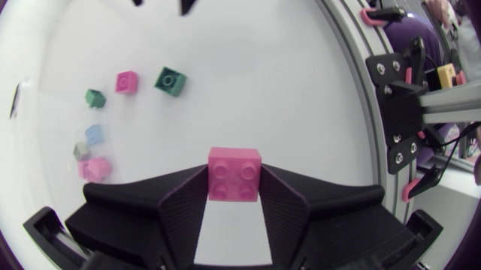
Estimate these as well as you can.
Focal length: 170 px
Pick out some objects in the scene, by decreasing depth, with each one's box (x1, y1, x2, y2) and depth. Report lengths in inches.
1. light blue toy brick: [85, 124, 104, 146], 9.6 in
2. green toy brick: [85, 89, 106, 108], 8.4 in
3. green toy brick: [155, 67, 186, 97], 8.1 in

